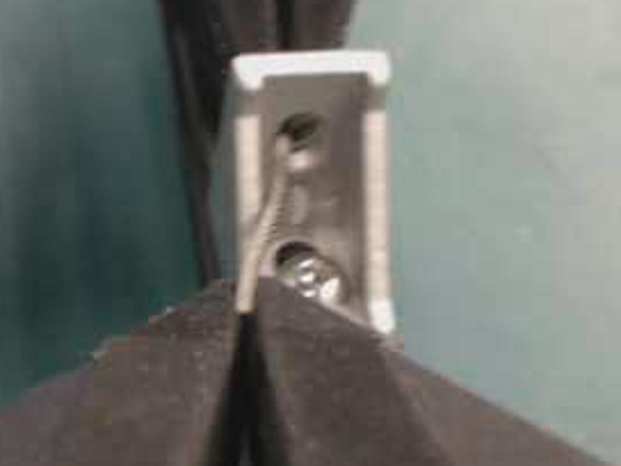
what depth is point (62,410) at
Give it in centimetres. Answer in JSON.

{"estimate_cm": 8.7}

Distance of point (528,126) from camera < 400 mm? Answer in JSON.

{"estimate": true}

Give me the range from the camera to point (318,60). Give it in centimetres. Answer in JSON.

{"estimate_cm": 16.5}

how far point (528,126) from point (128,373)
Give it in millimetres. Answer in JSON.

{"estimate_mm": 178}

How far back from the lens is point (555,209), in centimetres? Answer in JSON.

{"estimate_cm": 25.3}

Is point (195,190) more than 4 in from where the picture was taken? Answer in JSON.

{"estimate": true}

